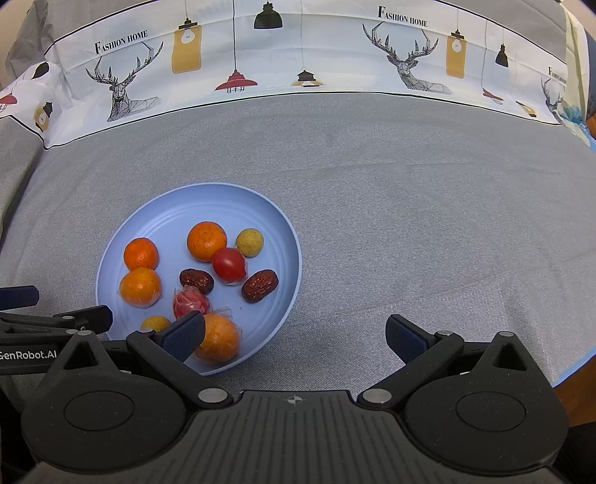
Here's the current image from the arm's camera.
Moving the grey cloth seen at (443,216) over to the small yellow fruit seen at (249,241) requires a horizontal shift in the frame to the left.
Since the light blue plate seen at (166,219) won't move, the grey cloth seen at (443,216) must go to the left in the image to meet it.
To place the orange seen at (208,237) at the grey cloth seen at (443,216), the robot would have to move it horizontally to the right in the image.
